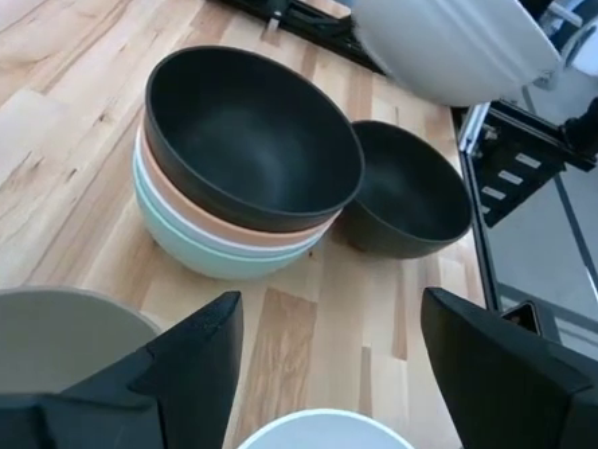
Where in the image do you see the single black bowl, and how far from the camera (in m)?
(406, 188), 0.476 m

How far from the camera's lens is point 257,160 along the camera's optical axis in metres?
0.352

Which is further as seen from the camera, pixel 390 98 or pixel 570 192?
pixel 570 192

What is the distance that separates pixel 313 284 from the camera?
1.267ft

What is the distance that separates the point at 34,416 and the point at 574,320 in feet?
6.776

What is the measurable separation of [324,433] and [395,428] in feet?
0.372

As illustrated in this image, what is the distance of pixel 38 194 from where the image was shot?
13.07 inches

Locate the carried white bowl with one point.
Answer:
(448,42)

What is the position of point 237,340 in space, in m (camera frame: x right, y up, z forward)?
(-0.014, -0.026, 0.097)

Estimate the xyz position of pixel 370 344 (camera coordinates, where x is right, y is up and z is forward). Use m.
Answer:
(0.060, -0.103, 0.370)

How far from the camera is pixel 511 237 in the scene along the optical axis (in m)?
1.914

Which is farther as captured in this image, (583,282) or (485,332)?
(583,282)

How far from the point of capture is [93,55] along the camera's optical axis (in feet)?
1.495

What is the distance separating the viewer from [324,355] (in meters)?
0.346

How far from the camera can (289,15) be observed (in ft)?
2.105

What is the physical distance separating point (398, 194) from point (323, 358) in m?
0.212

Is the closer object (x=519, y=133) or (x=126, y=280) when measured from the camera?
(x=126, y=280)

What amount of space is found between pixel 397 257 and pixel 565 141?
1.663 feet

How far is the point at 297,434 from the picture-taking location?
9.25 inches
